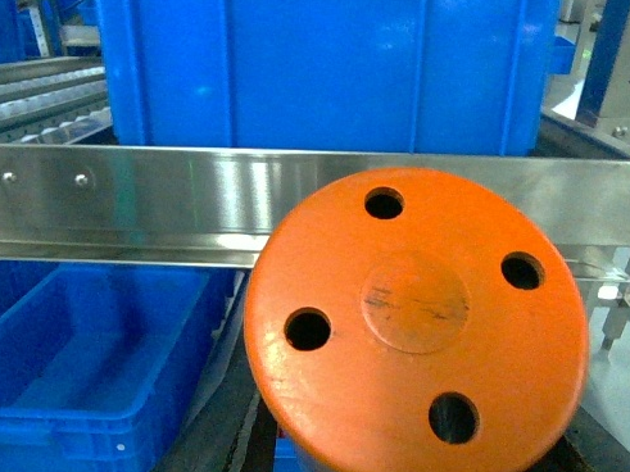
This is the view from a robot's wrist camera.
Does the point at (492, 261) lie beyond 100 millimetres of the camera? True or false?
false
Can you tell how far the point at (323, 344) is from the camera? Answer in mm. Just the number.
65
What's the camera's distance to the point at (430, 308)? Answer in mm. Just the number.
64
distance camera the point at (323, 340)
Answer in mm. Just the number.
67
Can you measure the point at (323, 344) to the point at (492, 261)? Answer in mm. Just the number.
24
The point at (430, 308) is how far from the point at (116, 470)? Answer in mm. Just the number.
774
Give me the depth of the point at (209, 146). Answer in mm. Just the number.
382
